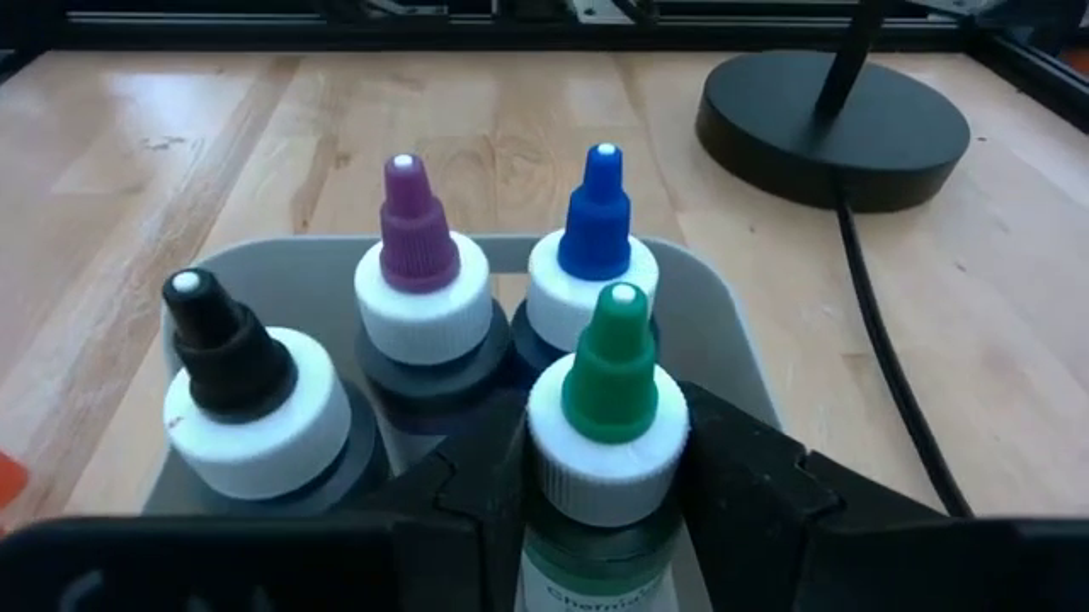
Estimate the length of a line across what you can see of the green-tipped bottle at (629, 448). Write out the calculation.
Physical size ~ 2.2 cm
Endpoints: (537, 445), (681, 450)
Size in pixels = sqrt((681 - 537)**2 + (450 - 445)**2) = 144 px
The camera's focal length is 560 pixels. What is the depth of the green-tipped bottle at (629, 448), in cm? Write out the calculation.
Distance = focal length * physical size / size in pixels = 560 * 2.2 / 144 = 8.6 cm
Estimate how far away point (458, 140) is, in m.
0.334
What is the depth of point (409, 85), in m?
0.379
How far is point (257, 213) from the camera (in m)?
0.280
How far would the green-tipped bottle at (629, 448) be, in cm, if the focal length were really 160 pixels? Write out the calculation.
Distance = focal length * physical size / size in pixels = 160 * 2.2 / 144 = 2.4 cm
